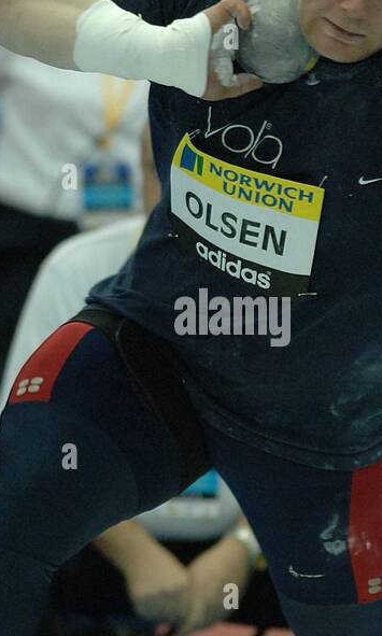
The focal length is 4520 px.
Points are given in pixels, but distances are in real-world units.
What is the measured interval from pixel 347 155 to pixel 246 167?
18cm

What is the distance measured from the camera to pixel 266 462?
7844 mm

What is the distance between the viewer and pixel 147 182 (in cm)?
1065

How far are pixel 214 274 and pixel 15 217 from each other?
18.5 ft

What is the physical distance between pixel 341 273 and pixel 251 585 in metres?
3.92

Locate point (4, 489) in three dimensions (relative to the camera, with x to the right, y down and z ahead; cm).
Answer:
(-31, 29, 763)

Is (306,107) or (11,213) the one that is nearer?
(306,107)

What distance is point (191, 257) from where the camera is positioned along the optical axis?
7771 mm

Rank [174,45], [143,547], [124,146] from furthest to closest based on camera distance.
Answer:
1. [124,146]
2. [143,547]
3. [174,45]

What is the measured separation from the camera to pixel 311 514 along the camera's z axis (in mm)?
7812

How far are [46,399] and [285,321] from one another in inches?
16.9

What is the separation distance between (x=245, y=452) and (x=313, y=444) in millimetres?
143

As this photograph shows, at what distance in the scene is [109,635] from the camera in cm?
1142

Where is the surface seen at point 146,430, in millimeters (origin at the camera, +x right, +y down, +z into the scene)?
(-75, 193, 7722)

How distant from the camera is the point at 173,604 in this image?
1076 centimetres

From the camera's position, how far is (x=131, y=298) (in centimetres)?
798

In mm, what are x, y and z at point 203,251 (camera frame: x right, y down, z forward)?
(22, -113, 7682)

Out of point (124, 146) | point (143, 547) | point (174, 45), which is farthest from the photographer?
point (124, 146)

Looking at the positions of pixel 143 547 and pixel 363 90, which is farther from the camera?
pixel 143 547

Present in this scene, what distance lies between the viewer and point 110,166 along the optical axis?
506 inches

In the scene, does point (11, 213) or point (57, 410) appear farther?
point (11, 213)

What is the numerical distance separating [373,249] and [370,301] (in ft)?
0.37

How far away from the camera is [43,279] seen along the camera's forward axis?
1100 centimetres
